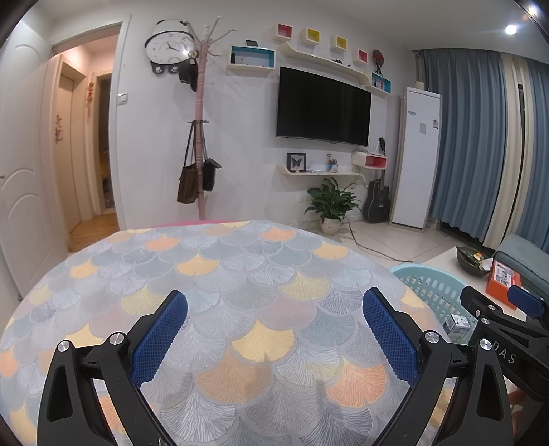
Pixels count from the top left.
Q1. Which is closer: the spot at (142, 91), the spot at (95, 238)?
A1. spot at (142, 91)

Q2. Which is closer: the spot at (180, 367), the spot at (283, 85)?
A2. spot at (180, 367)

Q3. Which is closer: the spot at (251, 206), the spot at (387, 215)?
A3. spot at (251, 206)

